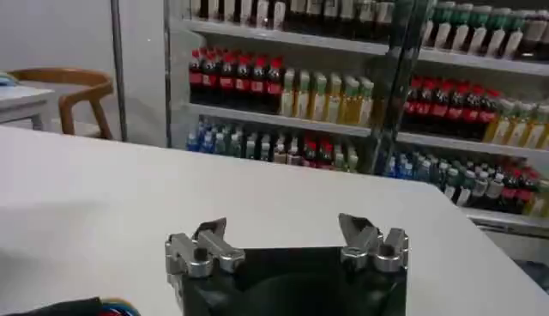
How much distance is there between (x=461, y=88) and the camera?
1284 mm

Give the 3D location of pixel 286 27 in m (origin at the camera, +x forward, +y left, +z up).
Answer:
(1.231, -0.036, 0.588)

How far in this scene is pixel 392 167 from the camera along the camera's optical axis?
139.2cm

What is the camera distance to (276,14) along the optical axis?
47.00 inches

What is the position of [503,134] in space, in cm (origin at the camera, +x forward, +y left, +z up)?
(128.2, -103.3, 13.2)

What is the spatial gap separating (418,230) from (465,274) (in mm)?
93

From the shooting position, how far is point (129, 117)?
199.1 cm

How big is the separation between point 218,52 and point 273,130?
0.482 m

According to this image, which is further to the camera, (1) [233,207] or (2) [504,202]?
(2) [504,202]

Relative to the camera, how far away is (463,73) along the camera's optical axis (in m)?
1.465

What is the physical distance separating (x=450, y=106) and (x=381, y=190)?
0.945 metres

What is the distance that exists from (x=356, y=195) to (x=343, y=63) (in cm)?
119.4

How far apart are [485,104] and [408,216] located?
1094 millimetres

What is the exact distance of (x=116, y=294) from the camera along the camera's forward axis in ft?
0.908

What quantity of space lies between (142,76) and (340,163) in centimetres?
142.3

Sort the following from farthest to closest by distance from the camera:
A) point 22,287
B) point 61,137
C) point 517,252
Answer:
point 517,252
point 61,137
point 22,287

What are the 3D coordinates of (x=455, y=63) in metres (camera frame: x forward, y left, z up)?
(1.180, -0.745, 0.420)

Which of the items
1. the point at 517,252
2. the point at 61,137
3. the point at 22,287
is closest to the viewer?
the point at 22,287

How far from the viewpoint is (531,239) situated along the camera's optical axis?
132.1 cm

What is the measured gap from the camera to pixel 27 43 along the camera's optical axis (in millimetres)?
1880

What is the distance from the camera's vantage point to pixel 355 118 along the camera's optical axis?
1.309 metres

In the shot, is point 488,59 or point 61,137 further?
point 488,59

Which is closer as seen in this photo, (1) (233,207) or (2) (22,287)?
(2) (22,287)
